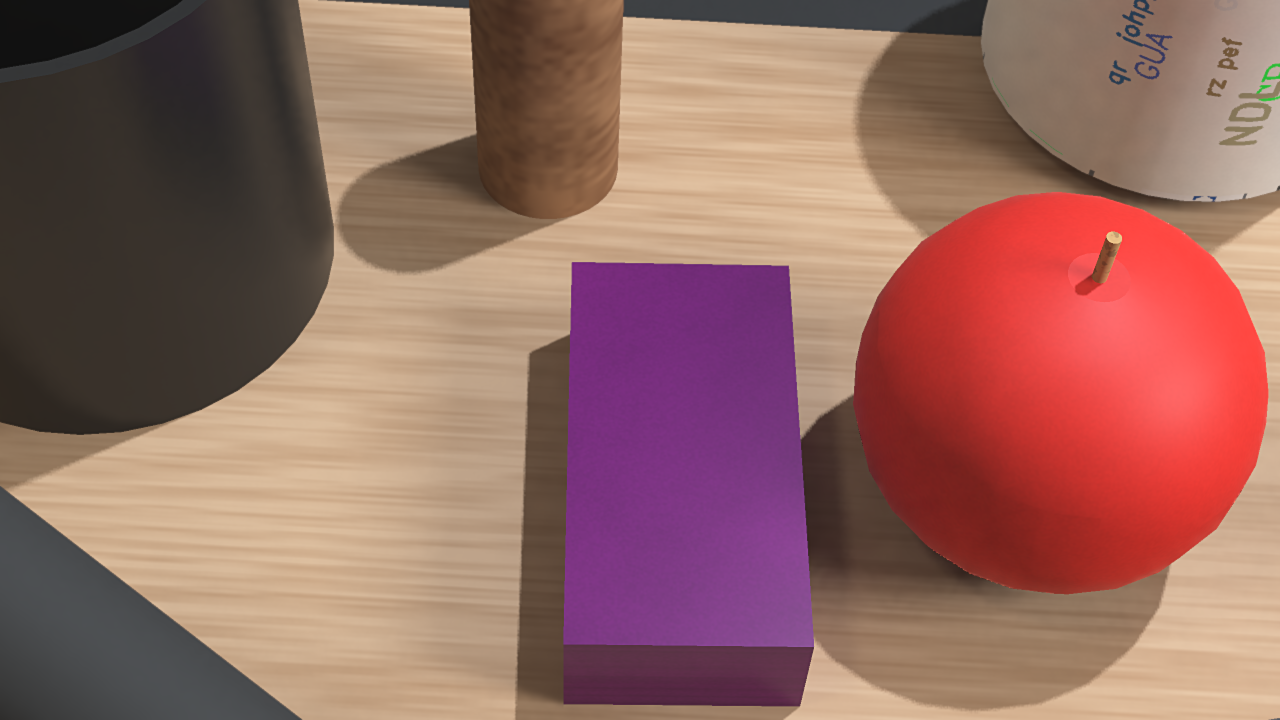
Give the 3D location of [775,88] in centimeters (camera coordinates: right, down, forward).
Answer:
(3.1, -6.1, 41.7)

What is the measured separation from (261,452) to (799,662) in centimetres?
11.3

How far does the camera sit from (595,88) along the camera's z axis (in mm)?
365

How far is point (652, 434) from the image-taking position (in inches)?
13.11

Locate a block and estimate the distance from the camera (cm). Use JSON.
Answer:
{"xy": [684, 489], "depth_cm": 32.6}

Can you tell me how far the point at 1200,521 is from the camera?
1.009 ft

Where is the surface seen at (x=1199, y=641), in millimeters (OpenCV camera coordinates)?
(102, 51, 338)

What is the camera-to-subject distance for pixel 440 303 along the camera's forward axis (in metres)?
0.38

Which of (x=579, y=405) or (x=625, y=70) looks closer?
(x=579, y=405)

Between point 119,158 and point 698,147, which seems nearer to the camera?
point 119,158

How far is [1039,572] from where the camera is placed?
12.25 inches

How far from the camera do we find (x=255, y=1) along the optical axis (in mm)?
305

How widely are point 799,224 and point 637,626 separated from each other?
11.6 centimetres

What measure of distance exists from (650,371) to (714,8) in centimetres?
12.6

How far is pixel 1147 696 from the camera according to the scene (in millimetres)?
331

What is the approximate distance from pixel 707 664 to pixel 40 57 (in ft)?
0.64

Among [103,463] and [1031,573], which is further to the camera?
[103,463]

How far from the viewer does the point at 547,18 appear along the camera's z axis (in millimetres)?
345
